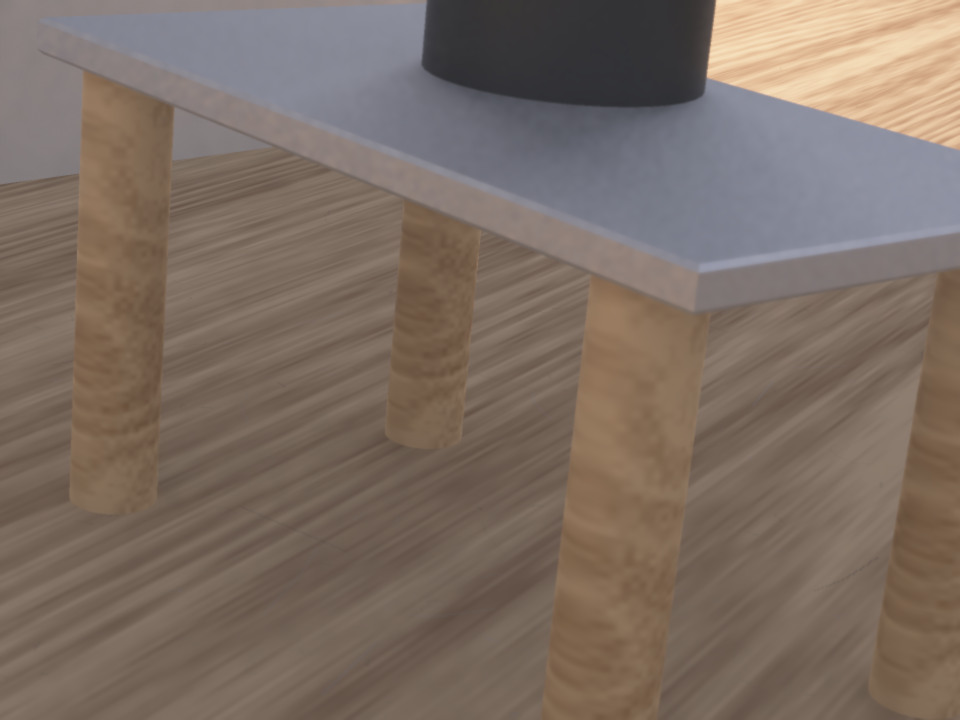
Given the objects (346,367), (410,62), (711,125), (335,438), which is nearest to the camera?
(711,125)

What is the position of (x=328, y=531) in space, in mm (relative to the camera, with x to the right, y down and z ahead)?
(-34, 39, 471)

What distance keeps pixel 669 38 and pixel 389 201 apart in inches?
13.74

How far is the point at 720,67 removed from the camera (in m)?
1.084

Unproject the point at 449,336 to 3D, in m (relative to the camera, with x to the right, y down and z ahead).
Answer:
(-0.008, -0.006, 0.517)

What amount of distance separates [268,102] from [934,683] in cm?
17.0

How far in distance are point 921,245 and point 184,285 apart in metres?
0.338

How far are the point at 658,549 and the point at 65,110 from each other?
1.498 feet

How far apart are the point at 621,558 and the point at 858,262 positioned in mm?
61

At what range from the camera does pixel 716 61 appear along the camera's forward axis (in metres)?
1.100

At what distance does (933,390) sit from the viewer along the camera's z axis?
1.293 feet

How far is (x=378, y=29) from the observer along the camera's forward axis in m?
0.475

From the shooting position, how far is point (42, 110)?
73.5 centimetres

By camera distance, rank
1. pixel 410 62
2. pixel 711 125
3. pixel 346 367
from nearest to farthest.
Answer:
1. pixel 711 125
2. pixel 410 62
3. pixel 346 367

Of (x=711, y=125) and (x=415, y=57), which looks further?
(x=415, y=57)

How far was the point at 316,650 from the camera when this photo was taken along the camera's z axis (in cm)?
41.5

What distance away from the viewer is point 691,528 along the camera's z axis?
1.614ft

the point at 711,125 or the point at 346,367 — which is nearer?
the point at 711,125

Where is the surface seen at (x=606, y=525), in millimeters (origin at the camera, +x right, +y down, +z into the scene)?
(20, 27, 336)

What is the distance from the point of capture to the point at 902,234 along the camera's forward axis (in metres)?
0.339

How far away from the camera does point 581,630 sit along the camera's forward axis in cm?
34.3

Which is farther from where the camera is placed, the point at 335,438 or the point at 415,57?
the point at 335,438

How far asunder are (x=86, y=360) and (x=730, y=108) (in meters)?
0.150
